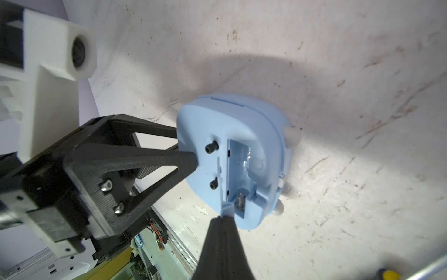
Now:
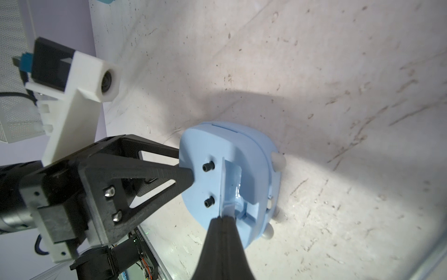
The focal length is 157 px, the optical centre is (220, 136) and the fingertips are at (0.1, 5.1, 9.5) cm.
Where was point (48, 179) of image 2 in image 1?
[30, 180]
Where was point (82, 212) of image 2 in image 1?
[78, 208]
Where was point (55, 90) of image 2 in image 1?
[11, 68]
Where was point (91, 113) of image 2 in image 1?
[67, 95]
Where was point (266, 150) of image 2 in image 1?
[279, 126]
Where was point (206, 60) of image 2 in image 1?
[203, 11]
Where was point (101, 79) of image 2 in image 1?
[70, 50]
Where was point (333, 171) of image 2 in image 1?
[362, 149]
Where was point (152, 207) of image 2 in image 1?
[156, 195]
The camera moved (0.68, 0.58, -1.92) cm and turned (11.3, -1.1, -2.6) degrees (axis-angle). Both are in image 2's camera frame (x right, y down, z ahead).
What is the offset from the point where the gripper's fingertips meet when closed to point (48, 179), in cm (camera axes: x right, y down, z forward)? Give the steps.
Match in image 1: (30, 180)
Lens distortion: small
With the camera's turn undone = (30, 180) rotated by (-11.3, 1.1, 2.6) degrees = (21, 205)
Parallax in x = 21 - 48 = -27 px
Pixels from centre = 21 - 220 = -199 px
Depth = (focal length · move right - pixels from centre · move ahead) / parallax = (157 · 0.68 - (-199) · (-1.92)) / (-27) = (106.76 - 382.08) / (-27) = -275.32 / (-27) = 10.2 cm
Right of the camera ≈ -11.2 cm
Down from the camera ≈ 2.6 cm
Offset = (right, down, depth) - fingertips = (-11.2, 2.6, 10.2) - (0.1, 5.1, 9.5) = (-11.3, -2.5, 0.7) cm
Is that point where the fingertips would close? no
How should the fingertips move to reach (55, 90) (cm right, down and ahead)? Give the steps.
Match in image 1: (11, 68)
Lens distortion: small
With the camera's turn undone = (11, 68) rotated by (-11.3, 1.1, 2.6) degrees = (35, 95)
Parallax in x = 35 - 55 = -20 px
Pixels from centre = 35 - 220 = -185 px
Depth = (focal length · move right - pixels from centre · move ahead) / parallax = (157 · 0.68 - (-185) · (-1.92)) / (-20) = (106.76 - 355.2) / (-20) = -248.44 / (-20) = 12.4 cm
Right of the camera ≈ -13.1 cm
Down from the camera ≈ -3.4 cm
Offset = (right, down, depth) - fingertips = (-13.1, -3.4, 12.4) - (0.1, 5.1, 9.5) = (-13.2, -8.5, 2.9) cm
Is that point where the fingertips would close? no
